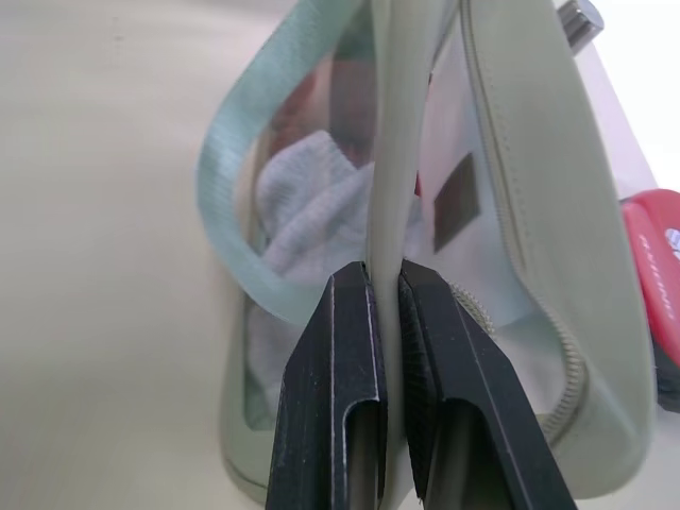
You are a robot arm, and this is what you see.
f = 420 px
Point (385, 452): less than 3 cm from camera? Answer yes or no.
no
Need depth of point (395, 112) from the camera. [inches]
Around 3.3 in.
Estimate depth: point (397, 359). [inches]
The depth is 2.8 in.
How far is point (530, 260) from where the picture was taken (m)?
Estimated at 0.101 m.
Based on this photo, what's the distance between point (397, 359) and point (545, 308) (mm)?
Best guess: 45 mm.
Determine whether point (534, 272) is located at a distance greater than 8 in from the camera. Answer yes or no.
no
